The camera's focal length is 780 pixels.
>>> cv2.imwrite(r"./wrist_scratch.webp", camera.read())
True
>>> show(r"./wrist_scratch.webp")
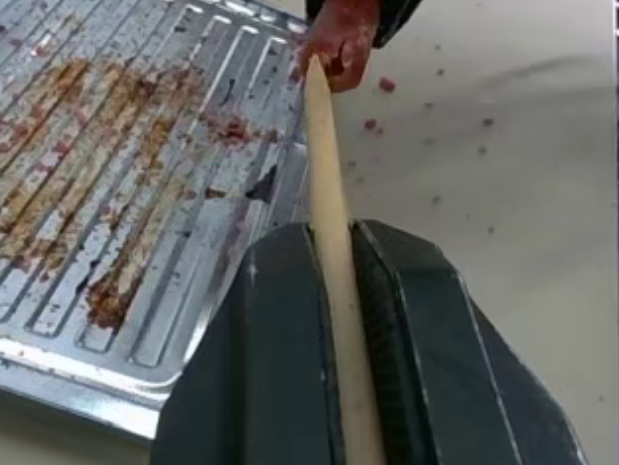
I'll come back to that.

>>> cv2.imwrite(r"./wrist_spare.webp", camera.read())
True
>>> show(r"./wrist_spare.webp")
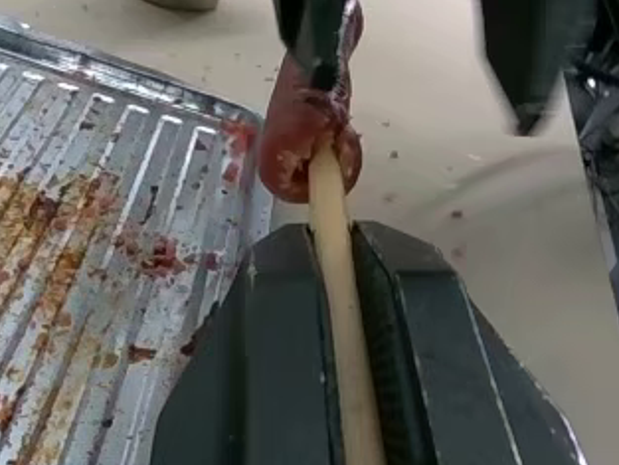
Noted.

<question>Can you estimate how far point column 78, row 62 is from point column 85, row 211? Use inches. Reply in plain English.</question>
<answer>Straight-line distance, point column 85, row 211 to point column 78, row 62: 3.5 in.</answer>
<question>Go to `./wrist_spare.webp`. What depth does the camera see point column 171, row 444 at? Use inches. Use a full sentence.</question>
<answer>Point column 171, row 444 lies at roughly 2.6 in from the camera.</answer>
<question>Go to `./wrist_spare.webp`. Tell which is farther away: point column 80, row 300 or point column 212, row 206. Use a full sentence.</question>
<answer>Looking at point column 80, row 300 and point column 212, row 206, the one further back is point column 212, row 206.</answer>
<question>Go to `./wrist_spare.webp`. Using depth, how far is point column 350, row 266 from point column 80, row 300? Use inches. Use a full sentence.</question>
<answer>A straight line from point column 350, row 266 to point column 80, row 300 would be 4.7 in long.</answer>
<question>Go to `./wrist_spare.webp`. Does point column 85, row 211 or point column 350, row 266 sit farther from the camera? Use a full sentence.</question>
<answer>Between point column 85, row 211 and point column 350, row 266, the object deeper in the scene is point column 85, row 211.</answer>
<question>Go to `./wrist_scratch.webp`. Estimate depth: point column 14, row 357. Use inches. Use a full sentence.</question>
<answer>In camera coordinates, point column 14, row 357 has a depth of 6.9 in.</answer>
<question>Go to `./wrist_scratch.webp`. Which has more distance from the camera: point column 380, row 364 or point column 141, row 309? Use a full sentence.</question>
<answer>Of point column 141, row 309 and point column 380, row 364, the more distant from the viewpoint is point column 141, row 309.</answer>
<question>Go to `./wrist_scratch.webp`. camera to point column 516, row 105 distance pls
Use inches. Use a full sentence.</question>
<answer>From the lens, point column 516, row 105 is about 13.8 in away.</answer>
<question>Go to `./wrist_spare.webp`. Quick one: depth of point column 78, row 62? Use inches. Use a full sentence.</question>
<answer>Measured from the camera, point column 78, row 62 is 11.3 in away.</answer>
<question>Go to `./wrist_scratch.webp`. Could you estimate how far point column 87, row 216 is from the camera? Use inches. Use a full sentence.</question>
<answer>The range from the camera to point column 87, row 216 is 8.6 in.</answer>
